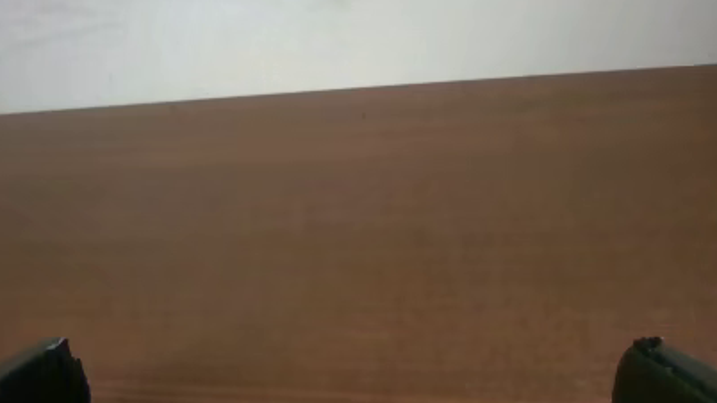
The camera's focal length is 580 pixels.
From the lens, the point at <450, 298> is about 34.7 centimetres away.
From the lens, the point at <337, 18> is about 58.1 centimetres away.
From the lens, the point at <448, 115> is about 54.8 centimetres away.
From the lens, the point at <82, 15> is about 59.3 centimetres away.
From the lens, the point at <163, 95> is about 64.1 centimetres away.
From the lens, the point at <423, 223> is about 41.0 centimetres away.
